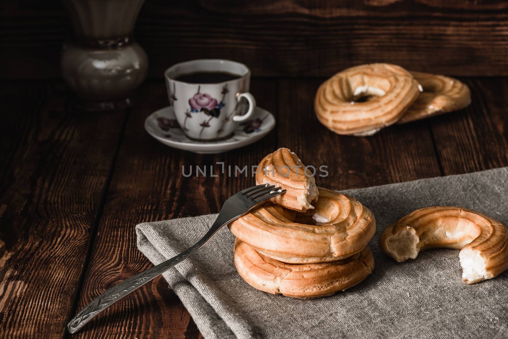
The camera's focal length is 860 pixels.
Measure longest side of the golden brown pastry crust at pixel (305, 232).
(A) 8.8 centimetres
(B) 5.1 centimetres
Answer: A
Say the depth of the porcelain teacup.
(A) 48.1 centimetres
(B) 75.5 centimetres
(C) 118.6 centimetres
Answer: B
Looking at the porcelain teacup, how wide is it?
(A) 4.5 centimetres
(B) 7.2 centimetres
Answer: B
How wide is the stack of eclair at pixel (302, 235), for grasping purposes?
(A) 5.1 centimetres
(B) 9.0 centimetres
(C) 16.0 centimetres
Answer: B
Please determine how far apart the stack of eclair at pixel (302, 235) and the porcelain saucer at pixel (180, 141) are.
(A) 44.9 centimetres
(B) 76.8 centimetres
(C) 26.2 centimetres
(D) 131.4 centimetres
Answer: C
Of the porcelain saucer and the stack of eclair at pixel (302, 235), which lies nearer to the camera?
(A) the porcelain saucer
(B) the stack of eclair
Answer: B
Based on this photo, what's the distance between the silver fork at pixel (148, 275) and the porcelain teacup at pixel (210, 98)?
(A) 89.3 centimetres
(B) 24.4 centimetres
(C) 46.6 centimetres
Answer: B
